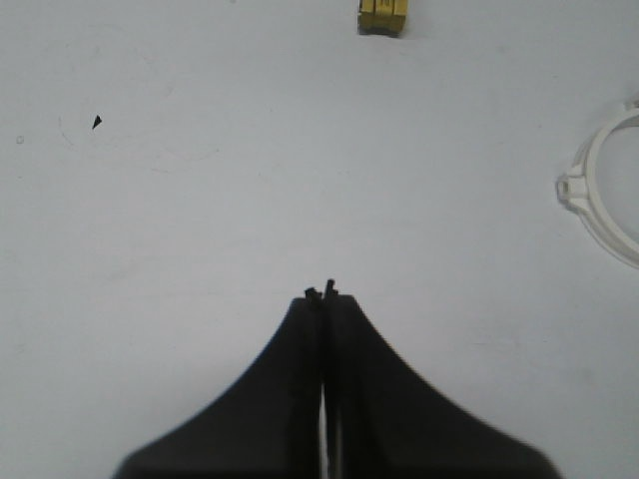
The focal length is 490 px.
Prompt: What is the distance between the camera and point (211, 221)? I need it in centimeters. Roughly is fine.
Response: 33

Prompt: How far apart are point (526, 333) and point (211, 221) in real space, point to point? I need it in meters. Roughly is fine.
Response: 0.22

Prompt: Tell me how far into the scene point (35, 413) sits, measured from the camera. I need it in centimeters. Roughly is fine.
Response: 29

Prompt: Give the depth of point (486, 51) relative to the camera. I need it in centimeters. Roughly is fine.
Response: 39

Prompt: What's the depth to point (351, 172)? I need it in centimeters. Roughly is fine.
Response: 35

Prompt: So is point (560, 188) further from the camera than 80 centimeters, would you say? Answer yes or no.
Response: No

